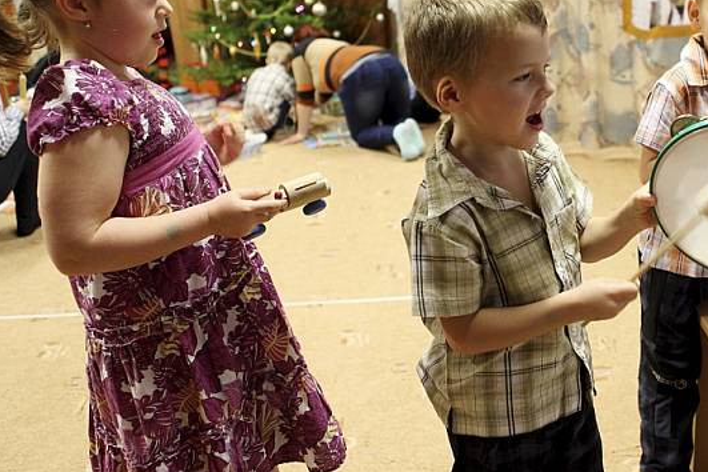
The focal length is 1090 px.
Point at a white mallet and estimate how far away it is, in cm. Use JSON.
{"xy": [702, 211], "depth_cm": 129.7}
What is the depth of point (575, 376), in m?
1.409
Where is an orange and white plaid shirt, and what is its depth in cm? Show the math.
Location: (698, 102)
Edges: (655, 267), (700, 35)
Size in the image = √((700 − 655)² + (267 − 35)²) = 236 px
Actual size ≈ 35.2 cm
Distance from the camera = focal length × actual size / size in the image = 1090 × 35.2 / 236 = 162.6 cm
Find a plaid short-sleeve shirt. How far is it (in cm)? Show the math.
Location: (499, 274)
Edges: (451, 122), (504, 434)
Size in the image = √((504 − 451)² + (434 − 122)²) = 316 px
Actual size ≈ 39.1 cm
Distance from the camera = focal length × actual size / size in the image = 1090 × 39.1 / 316 = 134.9 cm
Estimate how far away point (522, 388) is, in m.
1.359
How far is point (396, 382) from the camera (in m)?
2.253
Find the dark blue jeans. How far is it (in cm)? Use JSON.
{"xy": [668, 382], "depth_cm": 170.7}
